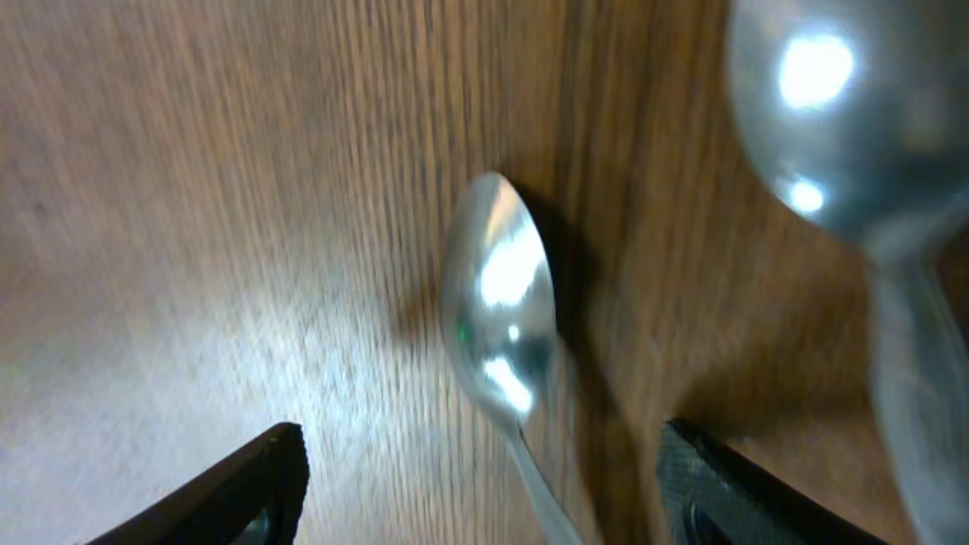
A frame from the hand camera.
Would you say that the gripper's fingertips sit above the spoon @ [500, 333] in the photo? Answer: no
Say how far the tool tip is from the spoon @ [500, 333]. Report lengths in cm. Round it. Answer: 3
